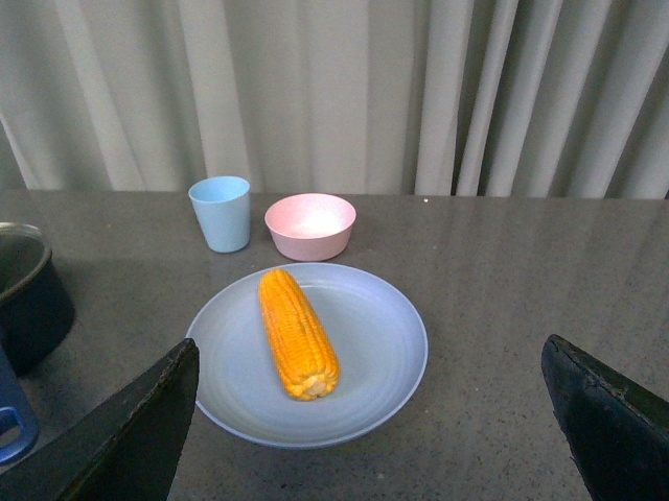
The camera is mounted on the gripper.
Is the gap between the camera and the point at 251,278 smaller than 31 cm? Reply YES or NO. NO
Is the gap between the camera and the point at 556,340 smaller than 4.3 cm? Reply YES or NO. NO
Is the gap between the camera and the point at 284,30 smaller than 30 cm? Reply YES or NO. NO
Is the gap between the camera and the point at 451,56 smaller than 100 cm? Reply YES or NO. YES
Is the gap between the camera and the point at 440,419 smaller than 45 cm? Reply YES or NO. YES
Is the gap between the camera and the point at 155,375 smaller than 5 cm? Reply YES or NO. NO
